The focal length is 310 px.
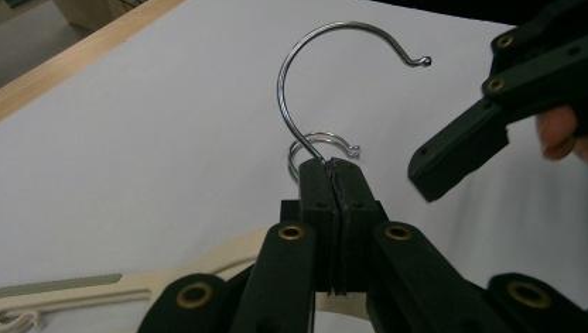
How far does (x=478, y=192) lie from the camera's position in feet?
0.669

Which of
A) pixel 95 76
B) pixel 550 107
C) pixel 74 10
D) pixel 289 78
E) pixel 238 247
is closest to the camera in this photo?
pixel 550 107

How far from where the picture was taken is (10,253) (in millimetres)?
202

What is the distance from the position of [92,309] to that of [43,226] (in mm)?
80

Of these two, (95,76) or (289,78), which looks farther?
(95,76)

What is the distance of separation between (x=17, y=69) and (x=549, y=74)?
6.351 ft

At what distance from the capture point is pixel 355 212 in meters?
0.074

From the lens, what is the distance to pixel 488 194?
20.3 cm

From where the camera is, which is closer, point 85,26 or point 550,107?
point 550,107

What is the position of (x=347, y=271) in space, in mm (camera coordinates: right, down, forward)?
(13, 26, 77)

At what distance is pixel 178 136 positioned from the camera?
10.07 inches

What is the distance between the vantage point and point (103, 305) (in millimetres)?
178

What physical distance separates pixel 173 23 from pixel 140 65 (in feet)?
0.275

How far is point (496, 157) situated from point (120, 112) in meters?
0.313

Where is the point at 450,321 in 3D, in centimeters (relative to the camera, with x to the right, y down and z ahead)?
(2.4, 2.4, 4.7)

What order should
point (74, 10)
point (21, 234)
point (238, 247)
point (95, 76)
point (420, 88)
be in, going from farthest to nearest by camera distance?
point (74, 10), point (95, 76), point (420, 88), point (21, 234), point (238, 247)

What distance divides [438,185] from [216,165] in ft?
0.529

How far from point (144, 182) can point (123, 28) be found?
0.958 ft

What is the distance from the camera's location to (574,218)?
0.615ft

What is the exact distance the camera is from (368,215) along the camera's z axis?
0.074m

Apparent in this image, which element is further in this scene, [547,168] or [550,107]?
[547,168]

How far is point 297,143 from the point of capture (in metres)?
0.240

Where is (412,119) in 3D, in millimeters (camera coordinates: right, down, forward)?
(96, -38, 249)
